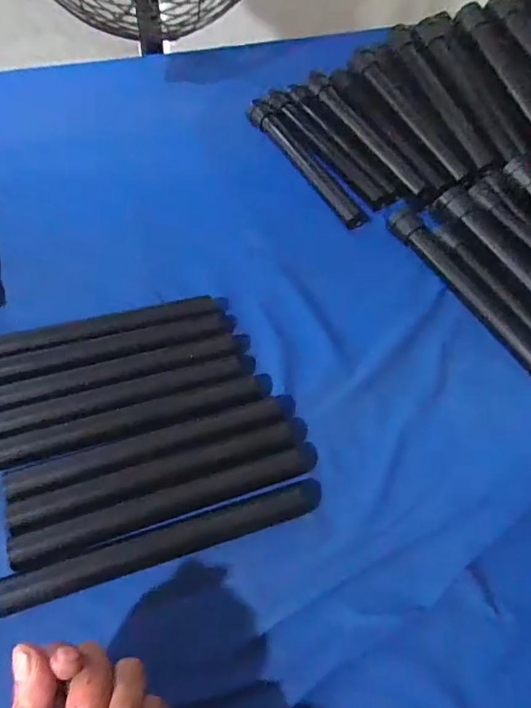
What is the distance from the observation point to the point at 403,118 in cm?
63.2

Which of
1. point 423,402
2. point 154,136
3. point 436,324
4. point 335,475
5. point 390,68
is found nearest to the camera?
point 335,475

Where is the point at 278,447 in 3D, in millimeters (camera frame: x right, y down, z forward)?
(11, 78, 411)

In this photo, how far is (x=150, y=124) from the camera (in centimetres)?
73.4

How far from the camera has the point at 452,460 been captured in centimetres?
42.9

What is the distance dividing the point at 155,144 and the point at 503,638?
0.71 m

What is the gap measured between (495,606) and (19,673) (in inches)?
12.47

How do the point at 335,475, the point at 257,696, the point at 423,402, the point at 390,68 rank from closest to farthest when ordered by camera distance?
the point at 257,696, the point at 335,475, the point at 423,402, the point at 390,68

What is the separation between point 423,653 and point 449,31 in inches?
28.44

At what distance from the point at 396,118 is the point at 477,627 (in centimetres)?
57.7

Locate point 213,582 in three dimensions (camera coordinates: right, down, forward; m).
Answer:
(-0.038, 0.166, 0.355)

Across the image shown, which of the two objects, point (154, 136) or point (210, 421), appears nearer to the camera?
point (210, 421)

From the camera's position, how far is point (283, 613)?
1.142 feet

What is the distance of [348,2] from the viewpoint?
45.21 inches

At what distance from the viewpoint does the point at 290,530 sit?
0.38m

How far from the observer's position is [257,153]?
2.268 ft

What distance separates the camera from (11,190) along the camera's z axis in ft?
1.95

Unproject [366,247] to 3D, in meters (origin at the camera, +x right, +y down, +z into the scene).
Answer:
(0.118, -0.125, 0.574)

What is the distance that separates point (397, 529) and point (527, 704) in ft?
0.44

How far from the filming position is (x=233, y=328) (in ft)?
1.61

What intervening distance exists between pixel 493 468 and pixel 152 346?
0.33m

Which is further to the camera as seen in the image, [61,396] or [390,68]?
[390,68]
